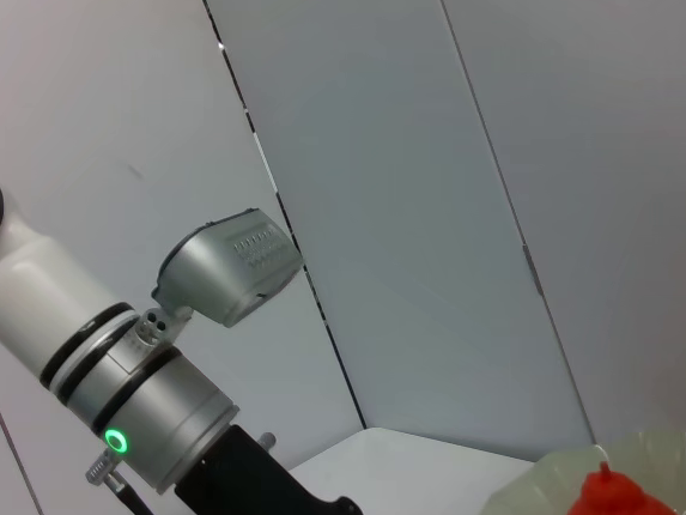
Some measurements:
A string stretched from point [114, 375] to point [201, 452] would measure 6 cm.
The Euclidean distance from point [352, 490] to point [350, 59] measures 46 cm.
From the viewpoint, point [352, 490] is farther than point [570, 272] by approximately 20 cm.
